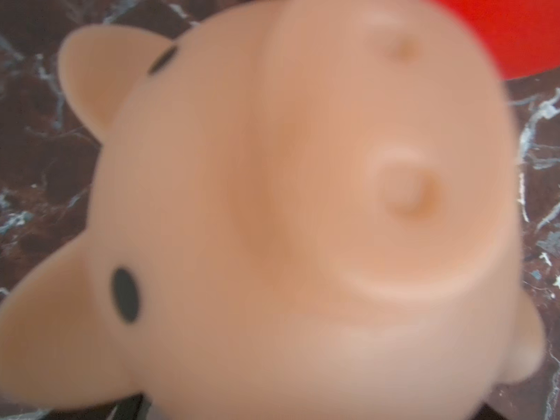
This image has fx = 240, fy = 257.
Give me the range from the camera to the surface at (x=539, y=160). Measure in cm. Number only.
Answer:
14.8
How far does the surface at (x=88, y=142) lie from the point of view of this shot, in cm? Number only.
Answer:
12.7
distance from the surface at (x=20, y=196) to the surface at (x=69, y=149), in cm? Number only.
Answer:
4.1
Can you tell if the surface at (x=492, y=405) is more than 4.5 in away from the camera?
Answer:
Yes.
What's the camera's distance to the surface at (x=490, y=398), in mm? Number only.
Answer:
196
